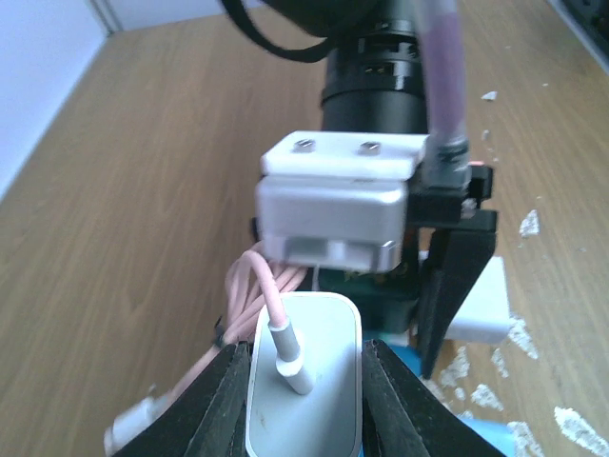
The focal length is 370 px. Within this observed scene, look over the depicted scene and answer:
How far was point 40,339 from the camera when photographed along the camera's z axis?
324mm

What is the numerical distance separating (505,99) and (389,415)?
42.7cm

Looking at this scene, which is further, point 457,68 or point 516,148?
point 516,148

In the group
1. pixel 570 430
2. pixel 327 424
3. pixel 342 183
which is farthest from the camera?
pixel 570 430

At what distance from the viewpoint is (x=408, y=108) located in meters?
0.16

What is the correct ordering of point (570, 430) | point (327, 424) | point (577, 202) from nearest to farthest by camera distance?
point (327, 424) < point (570, 430) < point (577, 202)

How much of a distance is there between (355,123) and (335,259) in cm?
8.2

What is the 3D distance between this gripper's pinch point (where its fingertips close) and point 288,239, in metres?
0.04

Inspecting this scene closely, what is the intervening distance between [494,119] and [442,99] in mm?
346

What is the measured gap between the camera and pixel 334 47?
17.7 cm

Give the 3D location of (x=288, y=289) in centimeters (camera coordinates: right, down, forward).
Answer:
(-0.5, 2.1, 13.6)

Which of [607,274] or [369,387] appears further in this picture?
[607,274]

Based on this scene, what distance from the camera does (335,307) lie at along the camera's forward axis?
97 millimetres

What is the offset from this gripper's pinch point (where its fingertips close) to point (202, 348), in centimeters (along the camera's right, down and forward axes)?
(-8.0, 5.7, 19.8)

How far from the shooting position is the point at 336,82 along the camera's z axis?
17.5 centimetres

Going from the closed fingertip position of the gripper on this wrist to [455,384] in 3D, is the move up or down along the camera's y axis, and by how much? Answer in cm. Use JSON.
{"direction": "down", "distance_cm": 6.7}

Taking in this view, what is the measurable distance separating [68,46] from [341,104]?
25.47 inches

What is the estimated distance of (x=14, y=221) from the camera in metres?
0.42

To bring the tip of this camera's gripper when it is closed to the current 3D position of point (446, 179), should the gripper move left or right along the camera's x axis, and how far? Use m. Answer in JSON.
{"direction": "right", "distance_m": 0.039}

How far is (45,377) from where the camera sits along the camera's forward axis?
302 millimetres

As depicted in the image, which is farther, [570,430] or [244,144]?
[244,144]

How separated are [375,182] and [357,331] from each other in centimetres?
4.1

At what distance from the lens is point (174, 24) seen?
666 millimetres

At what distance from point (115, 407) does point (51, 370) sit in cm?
7.4

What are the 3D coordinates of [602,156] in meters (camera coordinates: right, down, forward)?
(0.271, -0.069, 0.334)

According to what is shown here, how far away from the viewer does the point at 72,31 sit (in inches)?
24.46

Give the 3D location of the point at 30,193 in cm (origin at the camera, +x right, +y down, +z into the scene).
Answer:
(-33.0, -4.7, 44.8)
